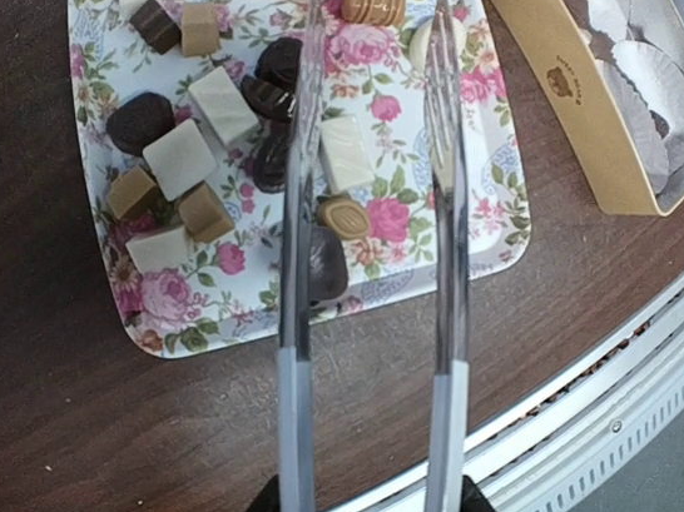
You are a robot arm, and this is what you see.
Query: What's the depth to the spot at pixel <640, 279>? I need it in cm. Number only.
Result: 25.6
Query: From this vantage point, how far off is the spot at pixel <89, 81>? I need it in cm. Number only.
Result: 17.0
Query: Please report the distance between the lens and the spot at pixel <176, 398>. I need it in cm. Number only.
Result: 20.0
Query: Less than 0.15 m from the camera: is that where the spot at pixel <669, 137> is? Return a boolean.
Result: False
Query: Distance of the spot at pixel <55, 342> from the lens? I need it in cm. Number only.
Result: 18.5
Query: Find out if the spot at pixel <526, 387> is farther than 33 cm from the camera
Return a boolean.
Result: False
